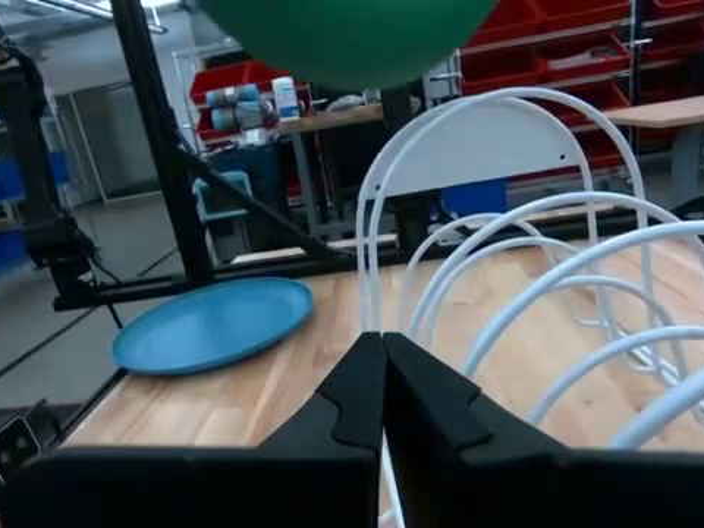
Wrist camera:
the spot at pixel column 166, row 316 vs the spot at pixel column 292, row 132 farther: The spot at pixel column 292, row 132
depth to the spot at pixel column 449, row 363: 0.46 m
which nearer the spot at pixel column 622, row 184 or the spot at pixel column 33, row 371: The spot at pixel column 33, row 371
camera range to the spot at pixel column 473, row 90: 3.51 m
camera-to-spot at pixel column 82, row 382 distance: 2.26 m
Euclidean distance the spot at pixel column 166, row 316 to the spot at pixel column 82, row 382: 1.97 m
